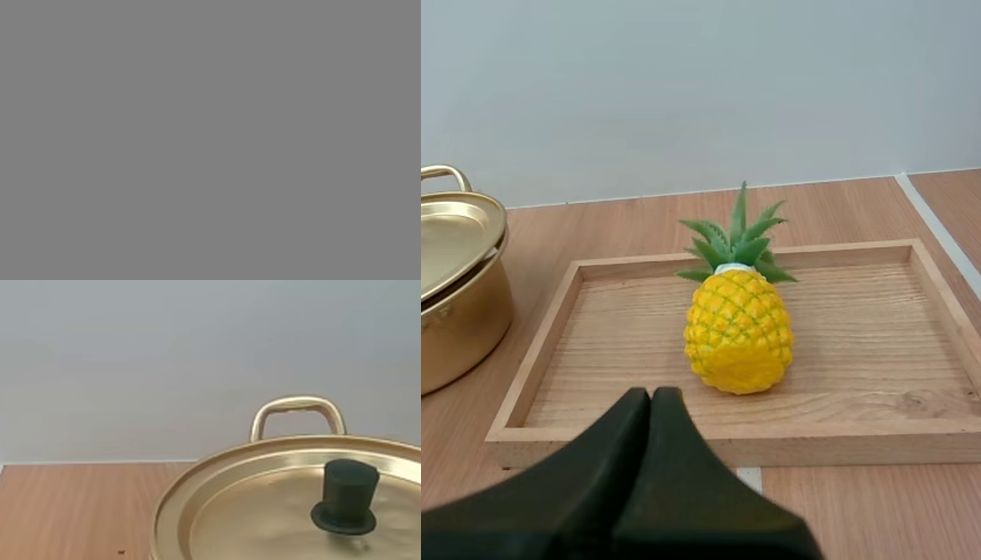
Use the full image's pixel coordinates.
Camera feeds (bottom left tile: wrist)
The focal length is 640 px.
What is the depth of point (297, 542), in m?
0.26
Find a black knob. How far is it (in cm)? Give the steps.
Location: (349, 496)
Edge pixels: (342, 535), (348, 459)
Size in the image = √((348 - 342)² + (535 - 459)²) = 76 px
Physical size ≈ 3.2 cm
Distance from the camera = focal length × physical size / size in the image = 640 × 3.2 / 76 = 26.9 cm
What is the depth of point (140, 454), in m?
0.49
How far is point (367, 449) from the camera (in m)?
0.34
